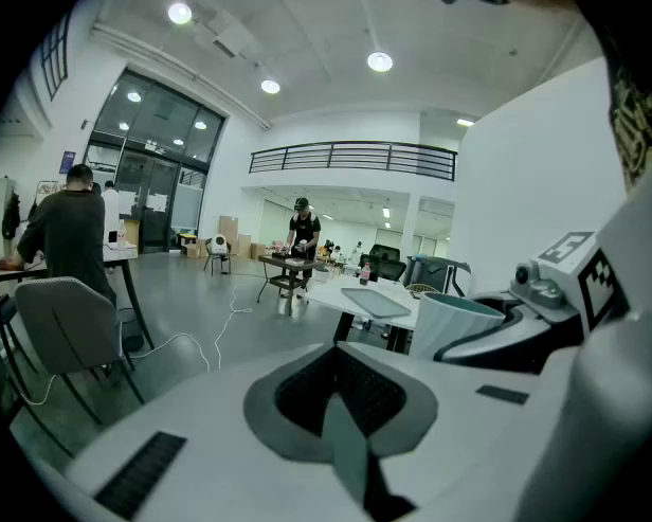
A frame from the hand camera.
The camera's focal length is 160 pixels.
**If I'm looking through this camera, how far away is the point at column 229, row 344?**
1.18 m

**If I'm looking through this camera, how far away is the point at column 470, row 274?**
1.46 m

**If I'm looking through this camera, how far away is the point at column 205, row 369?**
0.86 m

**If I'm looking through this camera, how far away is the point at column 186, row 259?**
3.33 m

